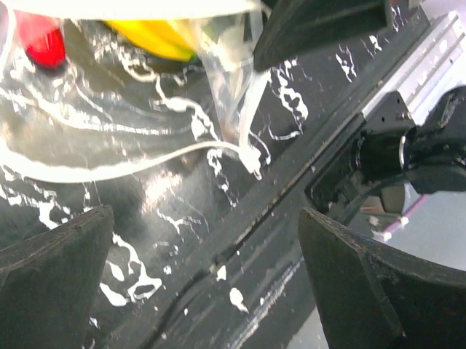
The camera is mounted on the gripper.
The yellow banana at (151, 34) on the left side of the tool?
Yes.
The red chili left of the gripper?
Yes.
How far is the yellow banana at (151, 34) beyond where the jaws currently end, along the gripper axis?
Approx. 15.3 cm.
Depth to the red chili, please.
Approx. 21.5 cm.
